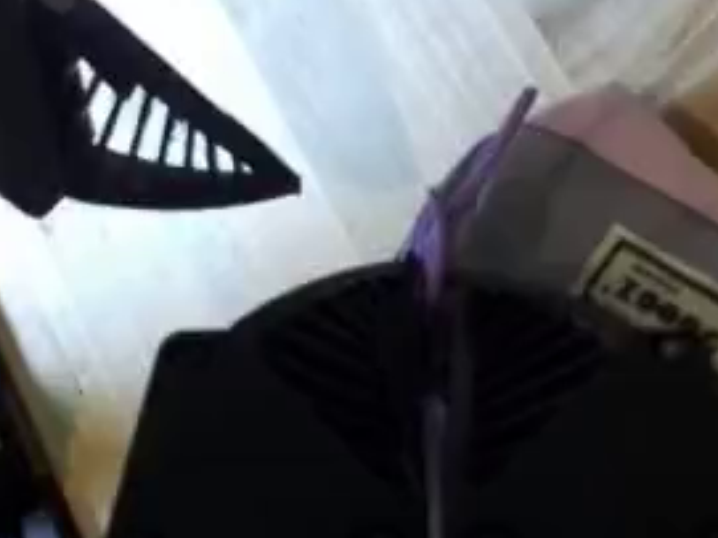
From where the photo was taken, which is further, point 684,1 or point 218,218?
point 218,218

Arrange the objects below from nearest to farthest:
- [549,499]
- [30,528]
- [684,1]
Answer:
1. [549,499]
2. [684,1]
3. [30,528]

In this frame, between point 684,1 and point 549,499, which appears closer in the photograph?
point 549,499

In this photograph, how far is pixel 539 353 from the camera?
14.7 centimetres

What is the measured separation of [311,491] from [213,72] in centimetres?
24.5

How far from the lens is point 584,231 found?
8.71 inches

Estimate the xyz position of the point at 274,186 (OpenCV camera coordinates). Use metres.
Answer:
(-0.022, -0.022, 0.257)

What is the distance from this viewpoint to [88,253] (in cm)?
39.7

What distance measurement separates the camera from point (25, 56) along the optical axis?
215mm

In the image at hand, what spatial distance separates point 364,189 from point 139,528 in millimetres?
199

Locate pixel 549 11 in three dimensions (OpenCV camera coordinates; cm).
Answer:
(5.3, -7.1, 26.2)

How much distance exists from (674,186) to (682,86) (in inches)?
1.61

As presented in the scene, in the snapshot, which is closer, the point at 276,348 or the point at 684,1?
the point at 276,348

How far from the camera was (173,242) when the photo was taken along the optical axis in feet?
1.200

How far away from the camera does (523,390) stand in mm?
140

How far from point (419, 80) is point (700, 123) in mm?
87

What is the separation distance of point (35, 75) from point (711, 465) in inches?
6.51

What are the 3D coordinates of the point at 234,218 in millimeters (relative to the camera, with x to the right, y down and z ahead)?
(-44, -18, 345)

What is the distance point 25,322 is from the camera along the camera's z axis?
0.429 m

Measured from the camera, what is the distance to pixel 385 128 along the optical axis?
0.986 ft

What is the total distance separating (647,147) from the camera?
0.217 meters

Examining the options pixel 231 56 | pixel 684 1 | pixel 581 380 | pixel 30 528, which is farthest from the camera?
pixel 30 528

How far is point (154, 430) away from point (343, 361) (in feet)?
0.106
